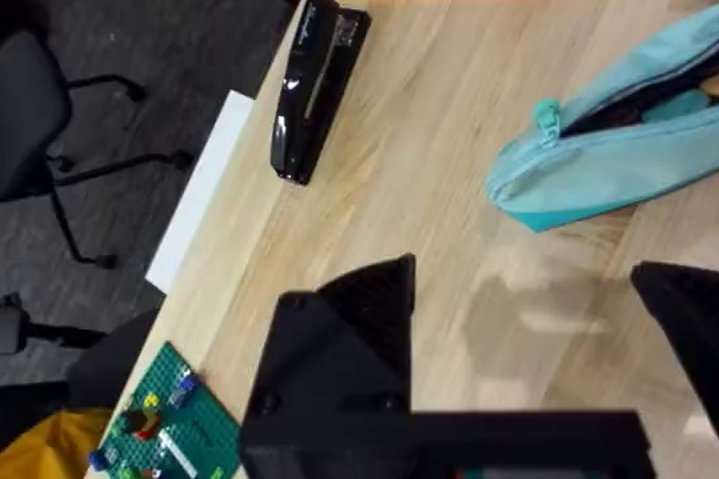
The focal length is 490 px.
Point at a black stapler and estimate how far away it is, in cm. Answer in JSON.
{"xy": [334, 26], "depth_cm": 46.6}
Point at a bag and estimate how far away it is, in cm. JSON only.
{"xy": [588, 164], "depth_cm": 32.4}
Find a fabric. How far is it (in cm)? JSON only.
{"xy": [47, 454], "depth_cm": 87.4}
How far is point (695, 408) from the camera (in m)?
0.336
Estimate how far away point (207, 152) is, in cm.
92.7
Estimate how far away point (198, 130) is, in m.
1.796
